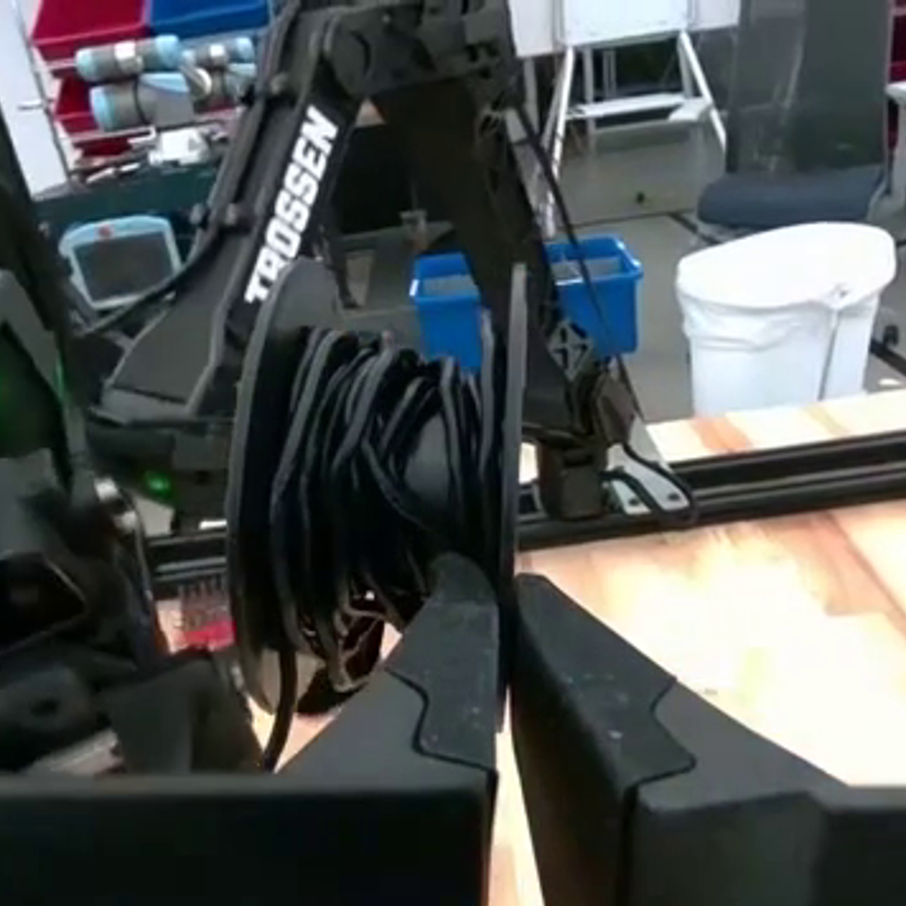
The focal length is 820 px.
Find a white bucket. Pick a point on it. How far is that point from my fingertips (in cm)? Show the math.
Where the fingertips would meet: pixel (504, 602), depth ~ 10.9 cm
White bucket: pixel (780, 291), depth ~ 159.6 cm
Ahead = object depth - fingertip depth = 159.6 - 10.9 = 148.7 cm
Right of the fingertips ~ 68.3 cm
Down from the fingertips ~ -35.1 cm
Total distance = sqrt(ahead**2 + right**2 + down**2) = sqrt(148.7**2 + 68.3**2 + (-35.1)**2) = 167.4 cm
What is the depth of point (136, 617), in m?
0.252
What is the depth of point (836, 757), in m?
0.434
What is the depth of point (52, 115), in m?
3.458
